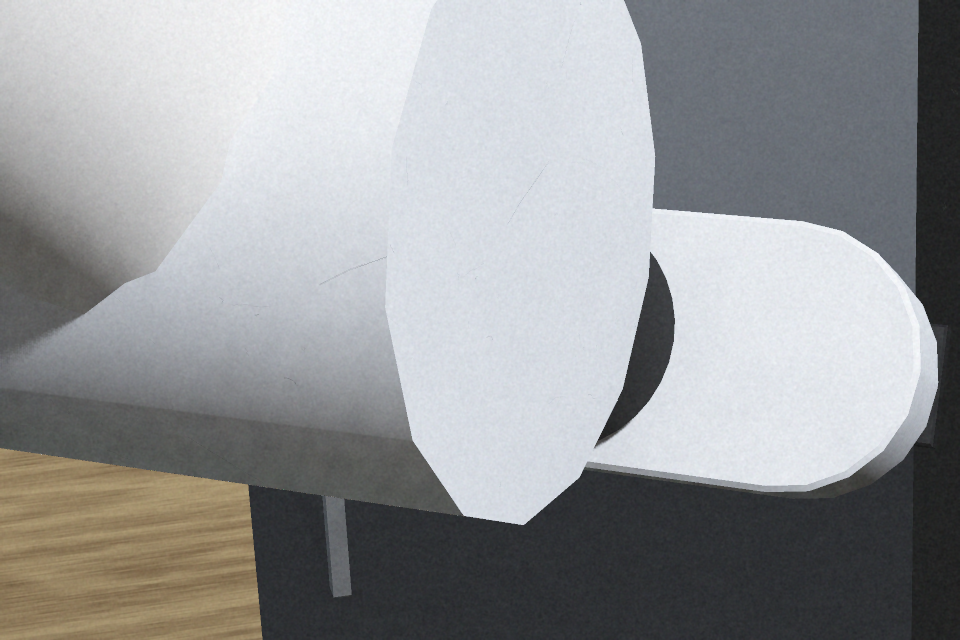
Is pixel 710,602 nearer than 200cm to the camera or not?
no
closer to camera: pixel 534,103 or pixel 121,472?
pixel 534,103
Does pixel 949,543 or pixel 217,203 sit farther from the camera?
pixel 949,543
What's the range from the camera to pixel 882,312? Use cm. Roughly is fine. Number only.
34
